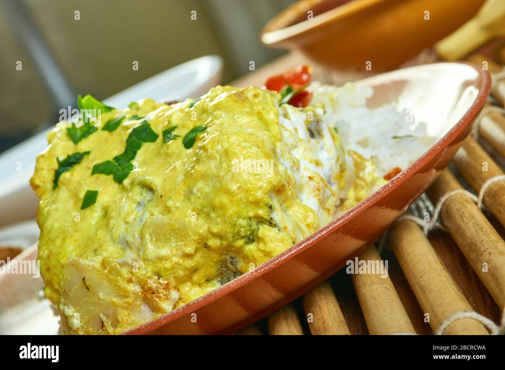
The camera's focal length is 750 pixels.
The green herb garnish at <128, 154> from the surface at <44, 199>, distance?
4.0 centimeters.
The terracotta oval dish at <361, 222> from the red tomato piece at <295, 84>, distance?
17.7 centimeters.
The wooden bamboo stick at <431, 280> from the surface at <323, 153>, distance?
7.1 centimeters.
